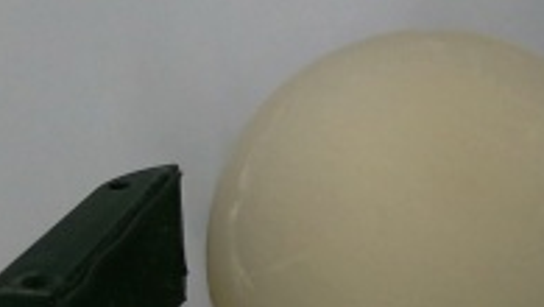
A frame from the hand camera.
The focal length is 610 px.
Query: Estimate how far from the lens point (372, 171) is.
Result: Approx. 3.3 inches.
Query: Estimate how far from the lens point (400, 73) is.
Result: Approx. 3.4 inches.
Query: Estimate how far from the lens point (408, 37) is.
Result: Approx. 3.6 inches.
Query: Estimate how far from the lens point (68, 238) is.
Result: Approx. 2.9 inches.
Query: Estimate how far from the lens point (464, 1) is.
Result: Approx. 4.8 inches.
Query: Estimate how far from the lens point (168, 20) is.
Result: Approx. 5.2 inches.
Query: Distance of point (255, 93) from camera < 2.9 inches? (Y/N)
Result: N.
